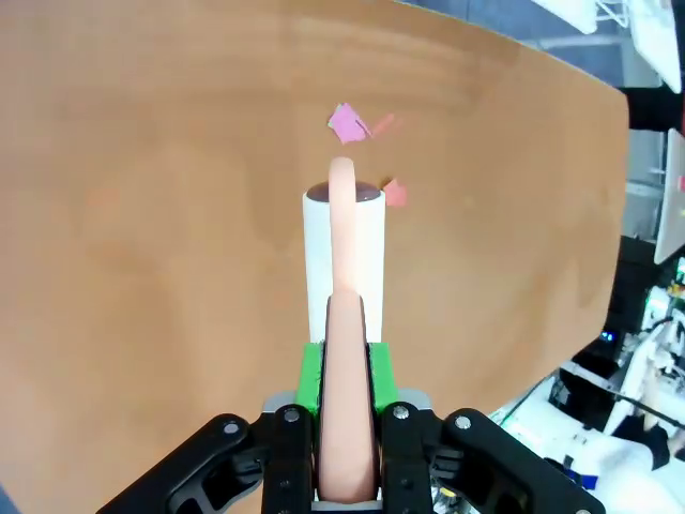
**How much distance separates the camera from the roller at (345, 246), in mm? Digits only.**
162

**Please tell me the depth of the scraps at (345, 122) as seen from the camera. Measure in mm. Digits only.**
337

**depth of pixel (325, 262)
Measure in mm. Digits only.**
185

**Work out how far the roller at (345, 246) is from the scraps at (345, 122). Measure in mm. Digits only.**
213

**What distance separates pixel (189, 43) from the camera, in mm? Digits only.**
251

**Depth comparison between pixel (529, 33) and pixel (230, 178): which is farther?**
pixel (529, 33)

